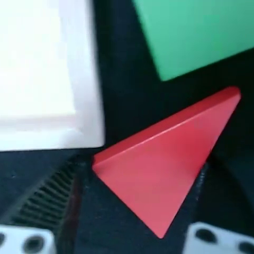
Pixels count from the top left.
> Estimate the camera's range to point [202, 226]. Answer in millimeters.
82 millimeters
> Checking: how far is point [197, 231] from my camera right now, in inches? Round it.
3 inches
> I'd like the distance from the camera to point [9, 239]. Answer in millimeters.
72 millimeters
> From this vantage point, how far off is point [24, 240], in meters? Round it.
0.07 meters
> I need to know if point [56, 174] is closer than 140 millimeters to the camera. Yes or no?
yes
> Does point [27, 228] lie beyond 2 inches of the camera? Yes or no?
yes
